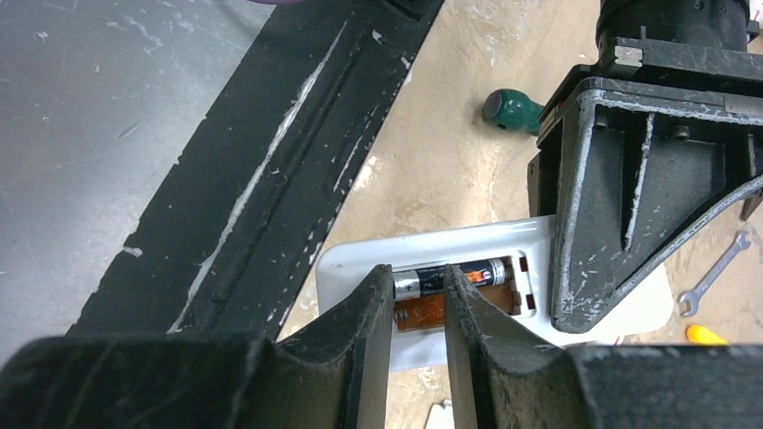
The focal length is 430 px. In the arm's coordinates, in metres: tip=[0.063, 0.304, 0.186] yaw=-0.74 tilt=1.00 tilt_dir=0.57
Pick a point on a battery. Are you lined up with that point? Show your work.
Battery: at (417, 282)
Where the gripper would land, going straight down: (417, 274)
Offset right in the image ≈ 0.000 m
Offset up in the image ≈ -0.003 m
Image right, in the arm's axes = (cos(yaw), sin(yaw)) = (cos(-0.74), sin(-0.74)) = (0.738, -0.674)
Image up, in the arm's axes = (-sin(yaw), cos(yaw)) = (0.674, 0.738)
Move = offset right × image right + offset up × image up = 0.000 × (0.738, -0.674) + (-0.003) × (0.674, 0.738) = (-0.002, -0.002) m
New position = tip + move = (0.063, 0.304) + (-0.002, -0.002) = (0.061, 0.302) m
Length of the move = √((-0.002)² + (-0.002)²) = 0.003 m
Lined up (within 0.02 m)? 0.003 < 0.02, so yes
